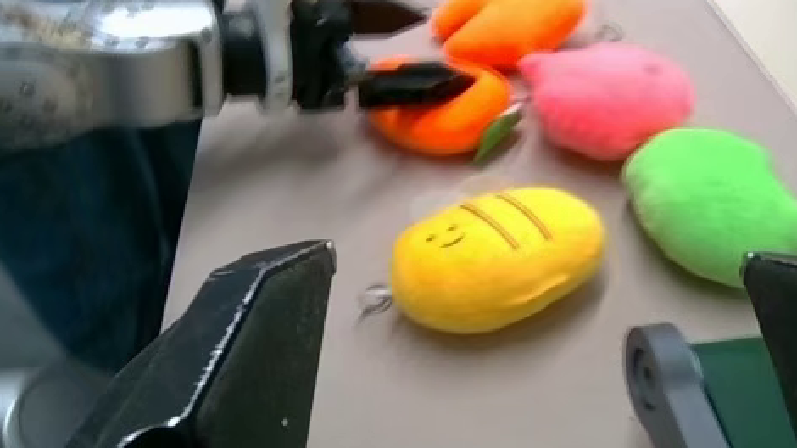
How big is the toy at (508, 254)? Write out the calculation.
Physical span ~ 10.4 cm
Edges: (394, 299), (599, 219)
Span in pixels = sqrt((599 - 394)**2 + (299 - 219)**2) = 220 px
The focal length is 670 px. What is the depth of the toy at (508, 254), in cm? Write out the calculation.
Distance from the camera = focal length * physical span / span in pixels = 670 * 10.4 / 220 = 31.7 cm
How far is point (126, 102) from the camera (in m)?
0.330
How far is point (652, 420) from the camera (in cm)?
24.1
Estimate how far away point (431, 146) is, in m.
0.386
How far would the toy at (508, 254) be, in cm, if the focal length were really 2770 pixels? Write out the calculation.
Distance from the camera = focal length * physical span / span in pixels = 2770 * 10.4 / 220 = 130.9 cm
